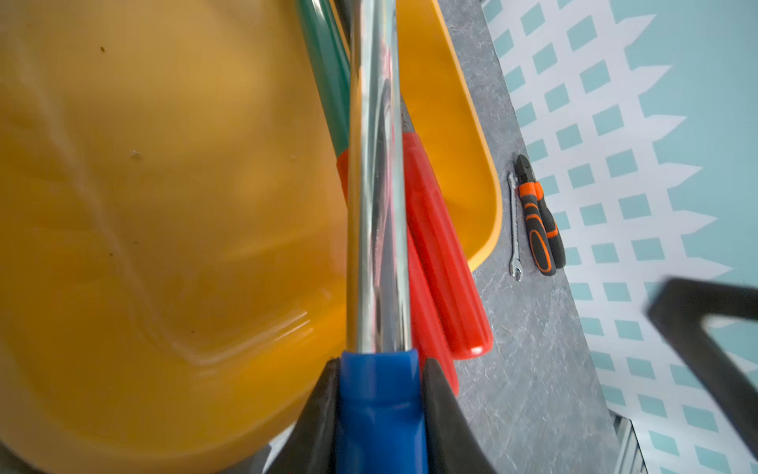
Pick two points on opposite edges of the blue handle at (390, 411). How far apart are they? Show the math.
Physical size ~ 2.5 cm
Edge pixels: (339, 411), (423, 411)
Apparent size = 423 - 339 = 84 px
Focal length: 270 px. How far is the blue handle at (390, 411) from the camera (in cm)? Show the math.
Depth = focal length * physical size / apparent size = 270 * 2.5 / 84 = 8.0 cm
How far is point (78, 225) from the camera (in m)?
0.115
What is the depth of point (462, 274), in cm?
13.0
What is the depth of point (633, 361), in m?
0.427
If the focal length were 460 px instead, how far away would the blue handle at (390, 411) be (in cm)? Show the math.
Depth = focal length * physical size / apparent size = 460 * 2.5 / 84 = 13.7 cm
